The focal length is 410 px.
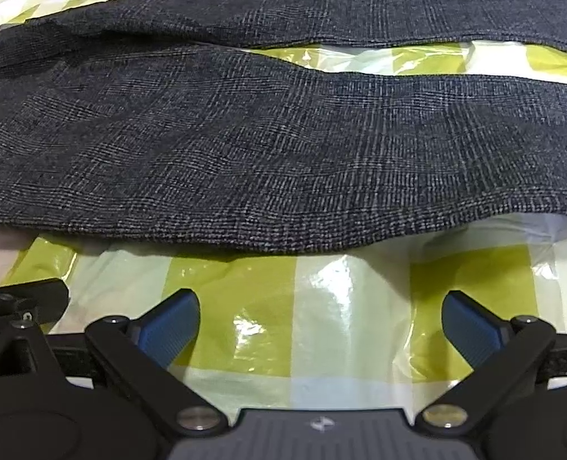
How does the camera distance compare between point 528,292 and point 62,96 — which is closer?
point 528,292

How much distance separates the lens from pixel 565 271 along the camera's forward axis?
5.83 inches

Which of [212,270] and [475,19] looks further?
[475,19]

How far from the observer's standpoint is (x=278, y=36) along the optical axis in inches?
12.03

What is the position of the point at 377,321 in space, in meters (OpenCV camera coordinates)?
(0.036, 0.036, 0.158)

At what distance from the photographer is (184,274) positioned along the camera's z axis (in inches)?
6.91

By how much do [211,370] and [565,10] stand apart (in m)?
0.437

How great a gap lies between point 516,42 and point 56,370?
35.1cm

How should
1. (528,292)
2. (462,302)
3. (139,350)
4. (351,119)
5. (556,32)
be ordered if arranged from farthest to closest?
(556,32) > (351,119) > (528,292) > (462,302) > (139,350)

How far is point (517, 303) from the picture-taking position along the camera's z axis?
14.9 centimetres

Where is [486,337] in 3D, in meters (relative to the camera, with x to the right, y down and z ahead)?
(0.052, 0.029, 0.098)

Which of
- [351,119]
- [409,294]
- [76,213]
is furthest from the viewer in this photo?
[351,119]

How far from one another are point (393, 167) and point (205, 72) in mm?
168

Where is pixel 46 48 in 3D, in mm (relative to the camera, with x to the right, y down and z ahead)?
(-225, -162, 318)

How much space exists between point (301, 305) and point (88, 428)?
0.111 meters

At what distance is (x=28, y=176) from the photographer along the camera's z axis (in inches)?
8.96

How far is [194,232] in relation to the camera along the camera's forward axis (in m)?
0.183

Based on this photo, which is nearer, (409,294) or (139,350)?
(139,350)

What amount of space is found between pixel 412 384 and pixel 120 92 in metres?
0.276

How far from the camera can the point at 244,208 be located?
19.2 cm

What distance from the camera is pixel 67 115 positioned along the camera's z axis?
0.900ft

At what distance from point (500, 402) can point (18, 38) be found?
17.52 inches

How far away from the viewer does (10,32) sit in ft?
1.041
